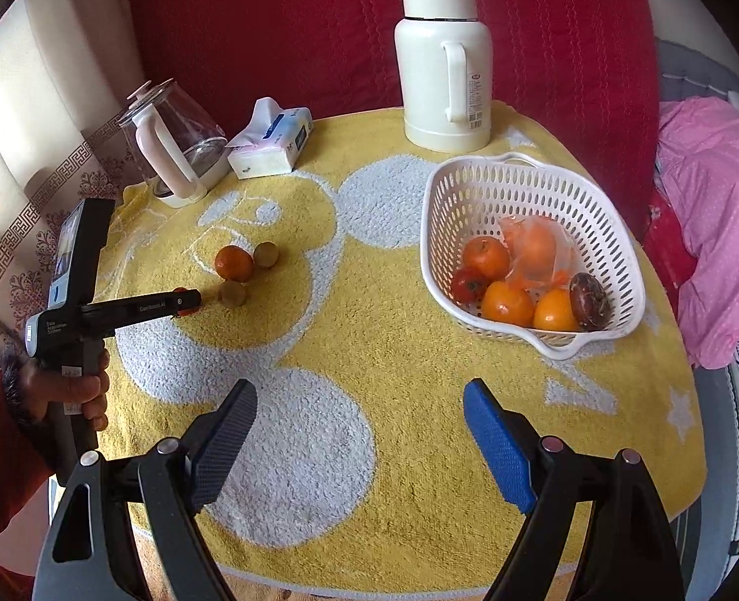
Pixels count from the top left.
[request] Which of the point at x=311, y=61 and the white basket at x=613, y=255 is at the greater distance from the camera?
(A) the point at x=311, y=61
(B) the white basket at x=613, y=255
[reply] A
[request] camera to the orange at x=233, y=263 distance pls
(A) 57.0cm
(B) 12.6cm
(C) 26.8cm
[reply] C
[request] Which one is closer to the lens, the point at x=136, y=412 or the point at x=595, y=338, in this image?
(A) the point at x=595, y=338
(B) the point at x=136, y=412
[reply] A
[request] Would you say the point at x=235, y=477 or the point at x=179, y=374 is farther from the camera?
(A) the point at x=235, y=477
(B) the point at x=179, y=374
[reply] B
[request] Straight-line distance, the orange at x=233, y=263 to the point at x=136, y=412?
(A) 18.7cm
(B) 82.3cm
(C) 8.9cm
(D) 39.2cm
[reply] A
[request] how far away is the point at x=511, y=219 from the camera in this shot
(A) 46.5cm
(B) 23.7cm
(C) 91.0cm
(D) 12.1cm
[reply] B
[request] Is the gap between the camera and the point at x=490, y=216 smaller than 60cm?
(A) Yes
(B) No
[reply] A
